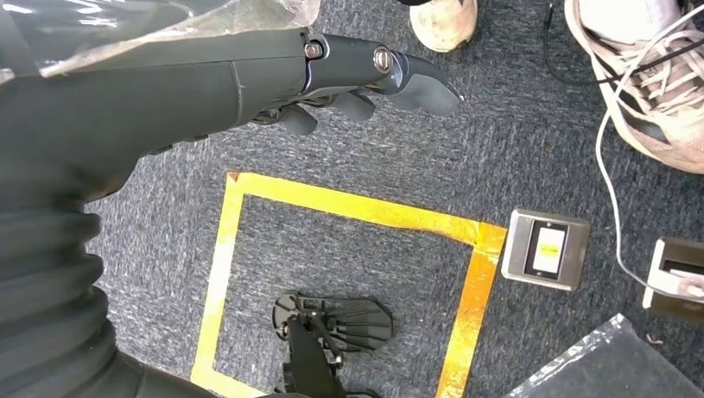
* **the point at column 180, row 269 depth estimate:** 757 mm
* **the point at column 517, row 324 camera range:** 586 mm
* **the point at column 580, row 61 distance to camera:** 549 mm
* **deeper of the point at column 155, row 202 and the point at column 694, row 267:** the point at column 155, row 202
